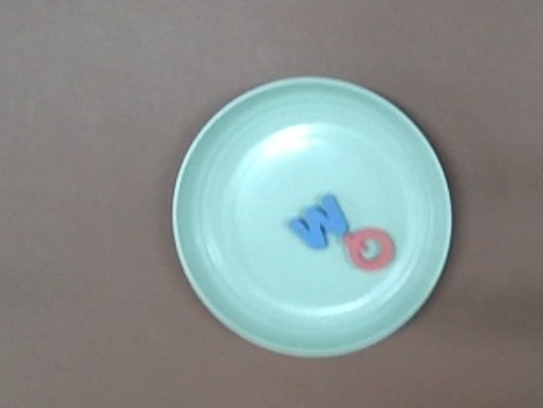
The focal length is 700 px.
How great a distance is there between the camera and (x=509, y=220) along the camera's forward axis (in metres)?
0.501

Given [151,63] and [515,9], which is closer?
[515,9]

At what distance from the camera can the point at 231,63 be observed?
518 millimetres

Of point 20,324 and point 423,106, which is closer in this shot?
point 423,106

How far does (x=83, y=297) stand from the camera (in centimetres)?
55.9

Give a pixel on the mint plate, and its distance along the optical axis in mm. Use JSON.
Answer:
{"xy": [259, 182], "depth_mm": 520}

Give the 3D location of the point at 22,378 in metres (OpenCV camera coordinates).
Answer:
(-0.200, 0.142, 0.577)

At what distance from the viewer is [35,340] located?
22.47 inches

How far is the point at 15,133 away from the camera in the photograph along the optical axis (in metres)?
0.549

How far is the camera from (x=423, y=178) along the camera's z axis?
49.3cm

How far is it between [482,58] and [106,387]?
384 millimetres

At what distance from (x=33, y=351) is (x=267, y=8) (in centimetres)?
32.3

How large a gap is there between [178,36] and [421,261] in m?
0.237

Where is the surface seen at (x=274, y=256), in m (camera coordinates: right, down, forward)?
(0.003, 0.040, 0.526)

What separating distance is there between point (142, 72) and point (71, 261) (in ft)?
0.508

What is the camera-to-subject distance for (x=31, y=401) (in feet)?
1.900

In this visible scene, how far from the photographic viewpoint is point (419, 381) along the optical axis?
20.79 inches

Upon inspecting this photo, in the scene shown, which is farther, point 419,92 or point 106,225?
point 106,225
